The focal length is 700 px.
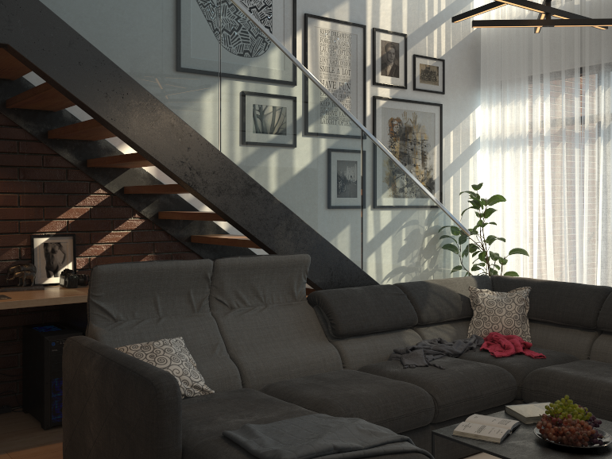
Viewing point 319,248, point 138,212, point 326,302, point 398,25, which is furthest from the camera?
point 398,25

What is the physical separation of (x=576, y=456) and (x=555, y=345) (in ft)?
5.80

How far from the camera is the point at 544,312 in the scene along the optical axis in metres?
4.44

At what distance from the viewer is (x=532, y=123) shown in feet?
21.4

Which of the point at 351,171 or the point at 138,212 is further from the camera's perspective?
the point at 138,212

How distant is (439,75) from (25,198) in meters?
3.93

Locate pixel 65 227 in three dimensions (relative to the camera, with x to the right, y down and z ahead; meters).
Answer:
(-1.56, -0.01, 4.61)

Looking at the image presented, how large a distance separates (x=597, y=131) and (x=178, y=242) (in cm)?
367

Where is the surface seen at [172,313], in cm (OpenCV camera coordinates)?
(-68, 43, 363)

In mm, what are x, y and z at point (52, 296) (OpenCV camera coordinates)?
(-1430, 378, 4026)

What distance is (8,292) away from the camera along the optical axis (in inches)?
165

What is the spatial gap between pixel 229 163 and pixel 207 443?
5.78ft

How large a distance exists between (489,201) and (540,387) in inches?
121

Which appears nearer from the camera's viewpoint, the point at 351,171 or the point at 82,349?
the point at 82,349

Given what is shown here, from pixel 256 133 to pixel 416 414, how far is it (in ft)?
5.94

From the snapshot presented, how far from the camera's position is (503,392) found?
3.63 m

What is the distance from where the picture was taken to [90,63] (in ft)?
11.3

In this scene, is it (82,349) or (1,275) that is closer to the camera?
(82,349)

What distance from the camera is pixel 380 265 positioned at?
4.68m

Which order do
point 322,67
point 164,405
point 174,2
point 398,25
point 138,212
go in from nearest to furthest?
point 164,405
point 174,2
point 138,212
point 322,67
point 398,25

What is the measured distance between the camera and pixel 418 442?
332cm

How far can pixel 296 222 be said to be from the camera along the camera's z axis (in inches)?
166

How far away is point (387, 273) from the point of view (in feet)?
15.5
